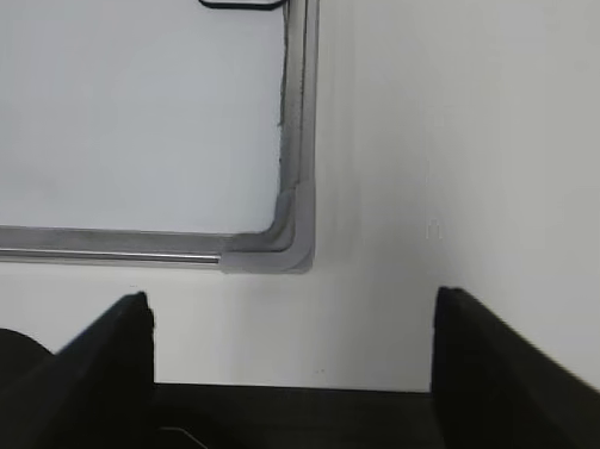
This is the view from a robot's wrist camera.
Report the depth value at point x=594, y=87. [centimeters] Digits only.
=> 33.1
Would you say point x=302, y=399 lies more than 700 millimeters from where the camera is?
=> no
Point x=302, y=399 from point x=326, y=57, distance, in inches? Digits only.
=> 7.5
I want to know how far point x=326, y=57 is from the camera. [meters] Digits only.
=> 0.338
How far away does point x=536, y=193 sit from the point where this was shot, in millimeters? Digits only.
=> 317
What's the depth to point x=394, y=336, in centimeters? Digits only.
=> 30.0
